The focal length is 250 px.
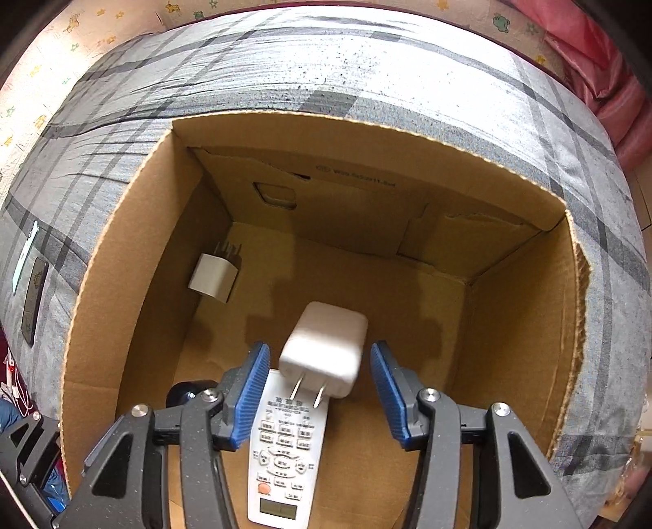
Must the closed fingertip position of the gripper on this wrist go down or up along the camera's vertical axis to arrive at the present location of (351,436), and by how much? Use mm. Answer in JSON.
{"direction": "down", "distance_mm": 73}

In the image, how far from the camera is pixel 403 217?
0.431ft

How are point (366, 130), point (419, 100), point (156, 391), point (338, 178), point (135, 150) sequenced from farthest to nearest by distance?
point (135, 150) → point (419, 100) → point (156, 391) → point (338, 178) → point (366, 130)

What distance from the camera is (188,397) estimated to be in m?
0.132

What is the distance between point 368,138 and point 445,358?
0.154m

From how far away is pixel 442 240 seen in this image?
0.454 ft

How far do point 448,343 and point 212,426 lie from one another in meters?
0.164

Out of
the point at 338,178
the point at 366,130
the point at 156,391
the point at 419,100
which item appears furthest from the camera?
the point at 419,100

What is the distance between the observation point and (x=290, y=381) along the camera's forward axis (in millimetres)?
136

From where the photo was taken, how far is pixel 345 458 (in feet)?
0.487

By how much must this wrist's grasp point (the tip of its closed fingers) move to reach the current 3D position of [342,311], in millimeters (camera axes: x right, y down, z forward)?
(12, -18, 24)

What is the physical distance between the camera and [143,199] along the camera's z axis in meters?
0.103

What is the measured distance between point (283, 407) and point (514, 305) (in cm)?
15.0

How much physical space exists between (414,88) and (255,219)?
28.2 centimetres

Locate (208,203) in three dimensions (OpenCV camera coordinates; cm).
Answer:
(-8.2, -5.7, 16.2)

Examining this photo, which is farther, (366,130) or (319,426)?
(319,426)

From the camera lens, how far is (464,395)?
134mm

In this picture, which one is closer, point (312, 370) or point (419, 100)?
point (312, 370)

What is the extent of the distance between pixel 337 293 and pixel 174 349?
0.135 metres

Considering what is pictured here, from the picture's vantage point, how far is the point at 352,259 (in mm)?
187

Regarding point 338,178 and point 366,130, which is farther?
point 338,178

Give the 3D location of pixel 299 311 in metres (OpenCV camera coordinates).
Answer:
(-0.016, 0.021, 0.180)

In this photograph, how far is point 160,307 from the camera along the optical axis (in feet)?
0.467

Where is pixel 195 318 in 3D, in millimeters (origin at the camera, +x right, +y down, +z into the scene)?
(-102, 29, 185)

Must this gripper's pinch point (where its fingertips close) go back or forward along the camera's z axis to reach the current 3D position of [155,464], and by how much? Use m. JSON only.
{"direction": "back", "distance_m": 0.081}

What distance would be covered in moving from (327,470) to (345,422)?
0.043m

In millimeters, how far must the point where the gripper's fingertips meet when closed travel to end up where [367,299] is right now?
64
